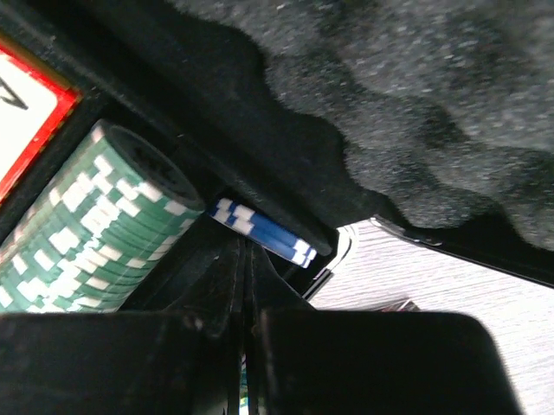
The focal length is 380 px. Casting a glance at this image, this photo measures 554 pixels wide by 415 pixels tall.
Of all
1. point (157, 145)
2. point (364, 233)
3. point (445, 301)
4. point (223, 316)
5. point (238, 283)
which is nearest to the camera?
point (223, 316)

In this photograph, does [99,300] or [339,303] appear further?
[339,303]

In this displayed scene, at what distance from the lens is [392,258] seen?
0.649 feet

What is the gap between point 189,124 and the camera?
96 millimetres

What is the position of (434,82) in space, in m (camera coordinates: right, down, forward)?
(0.029, -0.023, 0.070)

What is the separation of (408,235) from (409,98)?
0.167 feet

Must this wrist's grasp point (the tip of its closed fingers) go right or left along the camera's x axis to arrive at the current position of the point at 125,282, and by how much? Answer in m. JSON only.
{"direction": "left", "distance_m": 0.030}

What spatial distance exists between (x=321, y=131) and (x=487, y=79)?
48 mm

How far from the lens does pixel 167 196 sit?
0.095 m

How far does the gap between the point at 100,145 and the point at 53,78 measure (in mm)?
22

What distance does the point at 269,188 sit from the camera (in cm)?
11.3

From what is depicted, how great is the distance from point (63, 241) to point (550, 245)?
115 millimetres

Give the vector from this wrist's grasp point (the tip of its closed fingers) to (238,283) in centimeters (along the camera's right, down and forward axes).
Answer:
(0.3, 0.3, -5.0)

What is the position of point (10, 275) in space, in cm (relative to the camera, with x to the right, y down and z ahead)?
(-7.2, 1.8, 9.6)

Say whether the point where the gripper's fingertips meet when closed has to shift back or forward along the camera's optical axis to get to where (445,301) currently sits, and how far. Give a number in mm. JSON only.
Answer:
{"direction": "forward", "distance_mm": 78}

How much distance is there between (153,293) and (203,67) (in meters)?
0.096

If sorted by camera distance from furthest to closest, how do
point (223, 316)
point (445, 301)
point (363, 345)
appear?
1. point (445, 301)
2. point (223, 316)
3. point (363, 345)

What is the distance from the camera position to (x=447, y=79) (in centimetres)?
6.9

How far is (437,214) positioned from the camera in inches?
4.23

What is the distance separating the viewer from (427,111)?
0.086 metres

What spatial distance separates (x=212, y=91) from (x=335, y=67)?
31 millimetres

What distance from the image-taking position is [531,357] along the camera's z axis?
28.6 cm

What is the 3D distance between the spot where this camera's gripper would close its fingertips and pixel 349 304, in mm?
81

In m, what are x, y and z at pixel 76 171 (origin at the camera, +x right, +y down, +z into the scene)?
(-0.052, -0.009, 0.093)

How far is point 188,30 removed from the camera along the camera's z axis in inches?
3.39

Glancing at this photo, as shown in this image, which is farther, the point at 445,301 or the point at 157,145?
the point at 445,301
